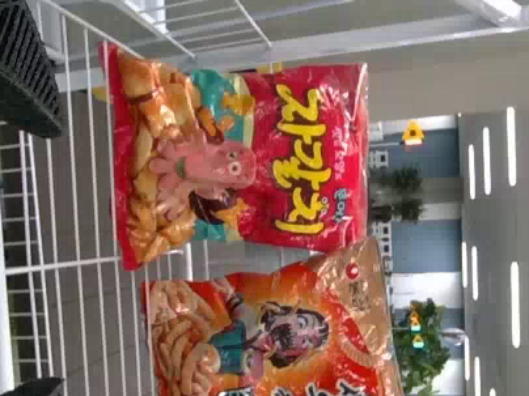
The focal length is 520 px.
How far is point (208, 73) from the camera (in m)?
0.41
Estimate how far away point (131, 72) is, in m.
0.38
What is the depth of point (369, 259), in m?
0.44
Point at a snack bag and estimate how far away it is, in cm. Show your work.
Location: (282, 353)
Edges: (155, 370), (390, 330)
Apparent size = sqrt((390 - 155)^2 + (370 - 330)^2) = 238 px
Physical size: about 20.6 cm
Depth = focal length * physical size / apparent size = 520 * 20.6 / 238 = 45.0 cm
